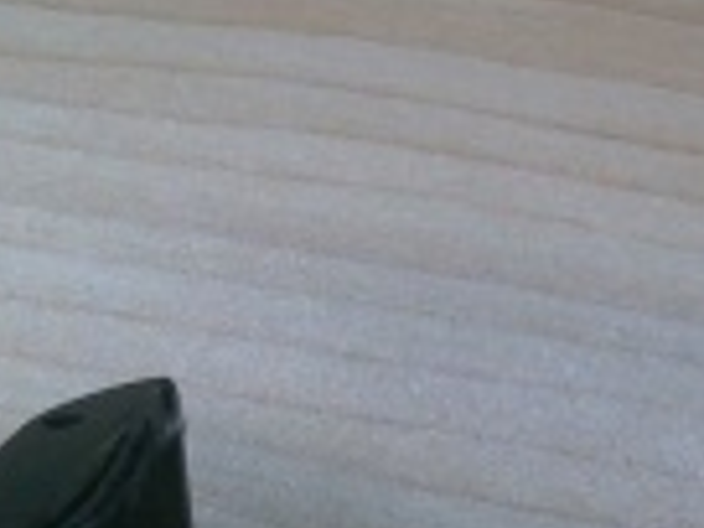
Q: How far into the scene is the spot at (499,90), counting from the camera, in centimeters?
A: Approximately 13.5 cm.
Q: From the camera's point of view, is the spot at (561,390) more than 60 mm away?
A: yes
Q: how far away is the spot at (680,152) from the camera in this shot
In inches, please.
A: 5.0 in from the camera.
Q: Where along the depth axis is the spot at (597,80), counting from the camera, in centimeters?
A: About 13.3 cm.
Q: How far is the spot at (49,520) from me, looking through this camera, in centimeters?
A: Maybe 7.1 cm.
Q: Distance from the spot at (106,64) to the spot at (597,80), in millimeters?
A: roughly 59 mm
